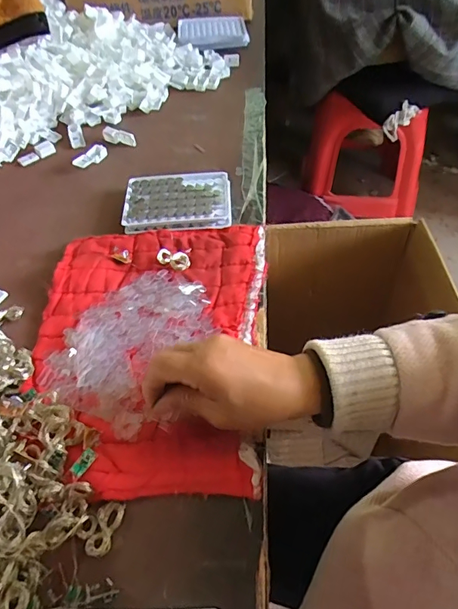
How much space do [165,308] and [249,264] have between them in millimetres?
107

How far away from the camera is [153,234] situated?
0.526 m

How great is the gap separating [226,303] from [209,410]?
5.57 inches

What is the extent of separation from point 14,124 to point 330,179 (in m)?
1.001

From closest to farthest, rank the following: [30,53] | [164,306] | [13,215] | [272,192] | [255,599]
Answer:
[255,599]
[164,306]
[13,215]
[30,53]
[272,192]

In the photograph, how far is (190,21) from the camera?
35.52 inches

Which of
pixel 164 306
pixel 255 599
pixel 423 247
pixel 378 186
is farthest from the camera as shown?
pixel 378 186

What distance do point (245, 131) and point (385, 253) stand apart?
1.211ft

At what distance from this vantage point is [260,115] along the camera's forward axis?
2.317 ft

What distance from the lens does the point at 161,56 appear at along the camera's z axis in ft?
2.647

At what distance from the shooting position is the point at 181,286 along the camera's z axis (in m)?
0.469

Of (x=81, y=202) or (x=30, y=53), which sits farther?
(x=30, y=53)

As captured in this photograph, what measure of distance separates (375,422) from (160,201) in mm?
363

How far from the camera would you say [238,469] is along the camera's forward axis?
351 mm

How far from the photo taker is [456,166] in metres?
1.753

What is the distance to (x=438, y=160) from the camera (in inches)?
69.86

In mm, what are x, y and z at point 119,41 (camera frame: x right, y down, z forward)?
(-200, -479, 800)

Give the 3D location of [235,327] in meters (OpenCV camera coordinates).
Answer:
(0.006, 0.023, 0.433)

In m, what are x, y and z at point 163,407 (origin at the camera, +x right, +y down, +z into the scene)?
(-0.052, 0.083, 0.354)

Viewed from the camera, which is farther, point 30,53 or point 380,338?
point 30,53

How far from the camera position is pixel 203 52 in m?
0.840

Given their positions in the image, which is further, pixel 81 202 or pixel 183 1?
pixel 183 1

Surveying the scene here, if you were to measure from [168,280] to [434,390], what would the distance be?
280mm
